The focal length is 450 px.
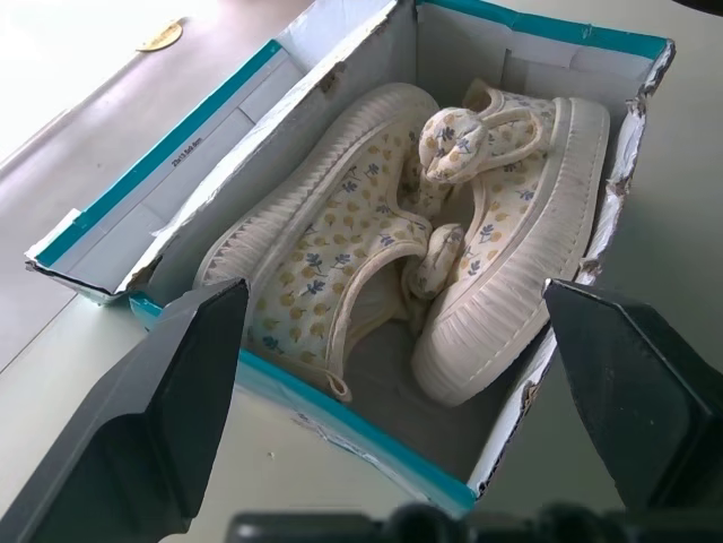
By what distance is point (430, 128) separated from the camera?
0.613 feet

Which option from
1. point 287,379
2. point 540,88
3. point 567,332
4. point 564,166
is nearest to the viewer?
point 567,332

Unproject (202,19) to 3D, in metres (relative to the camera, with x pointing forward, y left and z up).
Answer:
(0.411, 0.148, 0.237)

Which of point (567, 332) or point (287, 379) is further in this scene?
point (287, 379)

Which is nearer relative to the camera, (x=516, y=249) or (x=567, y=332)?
(x=567, y=332)

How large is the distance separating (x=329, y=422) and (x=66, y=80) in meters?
0.37

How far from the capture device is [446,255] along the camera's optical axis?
0.589 ft

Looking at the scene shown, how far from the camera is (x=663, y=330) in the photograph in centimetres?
7.0

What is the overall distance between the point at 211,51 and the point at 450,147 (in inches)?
11.71

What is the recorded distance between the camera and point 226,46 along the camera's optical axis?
38.4 cm

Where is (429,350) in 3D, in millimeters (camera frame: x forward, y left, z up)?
(169, -26, -29)

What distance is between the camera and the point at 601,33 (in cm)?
20.0

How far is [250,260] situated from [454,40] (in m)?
0.17

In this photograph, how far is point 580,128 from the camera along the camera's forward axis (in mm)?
192

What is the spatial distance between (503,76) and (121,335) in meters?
0.26

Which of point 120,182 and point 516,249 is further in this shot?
point 120,182

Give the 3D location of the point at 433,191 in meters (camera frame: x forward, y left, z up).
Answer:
(0.197, -0.032, 0.036)

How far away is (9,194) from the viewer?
324 millimetres

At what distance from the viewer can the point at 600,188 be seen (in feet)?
0.58

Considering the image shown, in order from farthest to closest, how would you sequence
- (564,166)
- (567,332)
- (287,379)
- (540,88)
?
(540,88) → (564,166) → (287,379) → (567,332)

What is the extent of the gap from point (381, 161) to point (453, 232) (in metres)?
0.05

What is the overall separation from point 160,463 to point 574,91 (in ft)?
0.79

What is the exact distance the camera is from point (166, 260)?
160 mm
